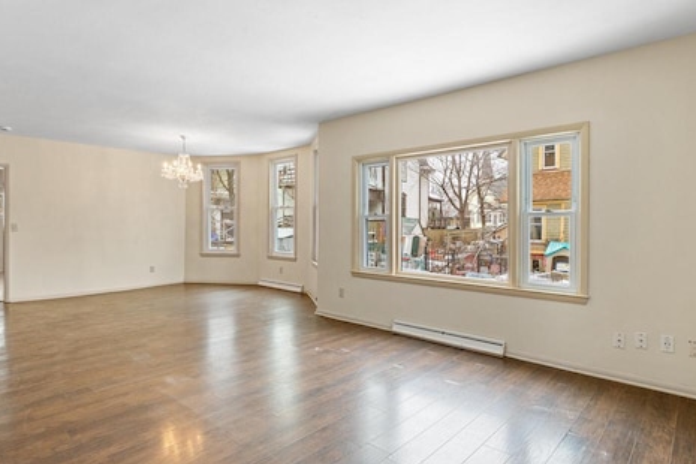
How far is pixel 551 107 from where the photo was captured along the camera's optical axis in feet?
12.0

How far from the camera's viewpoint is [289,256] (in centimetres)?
783

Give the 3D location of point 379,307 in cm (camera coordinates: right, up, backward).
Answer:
(38, -93, -498)

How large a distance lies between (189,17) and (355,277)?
342 cm

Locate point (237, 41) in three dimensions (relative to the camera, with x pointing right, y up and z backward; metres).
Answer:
(-0.85, 1.46, -3.11)

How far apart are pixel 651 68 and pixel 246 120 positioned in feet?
14.4

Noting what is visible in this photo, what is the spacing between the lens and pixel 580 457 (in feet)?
7.32

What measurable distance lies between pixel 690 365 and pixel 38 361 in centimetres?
538

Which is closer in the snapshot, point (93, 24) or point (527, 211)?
point (93, 24)

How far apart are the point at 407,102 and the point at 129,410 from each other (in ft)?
13.1

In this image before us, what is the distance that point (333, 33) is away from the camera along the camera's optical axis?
3.00 metres

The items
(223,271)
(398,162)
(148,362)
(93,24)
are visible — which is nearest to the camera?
(93,24)

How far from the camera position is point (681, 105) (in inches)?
121

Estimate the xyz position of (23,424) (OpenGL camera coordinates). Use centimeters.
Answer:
(-203, -120, -249)

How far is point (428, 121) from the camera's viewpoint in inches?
178

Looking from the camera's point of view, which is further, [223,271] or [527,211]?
[223,271]

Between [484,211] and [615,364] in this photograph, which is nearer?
[615,364]

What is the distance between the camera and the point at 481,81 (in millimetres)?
3995

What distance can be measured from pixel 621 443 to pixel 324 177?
423cm

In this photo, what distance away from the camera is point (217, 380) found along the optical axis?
3234mm

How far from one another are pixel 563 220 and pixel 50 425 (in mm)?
4193

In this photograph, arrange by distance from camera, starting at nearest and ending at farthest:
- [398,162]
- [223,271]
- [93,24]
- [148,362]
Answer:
[93,24], [148,362], [398,162], [223,271]

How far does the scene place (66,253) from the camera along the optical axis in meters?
6.90
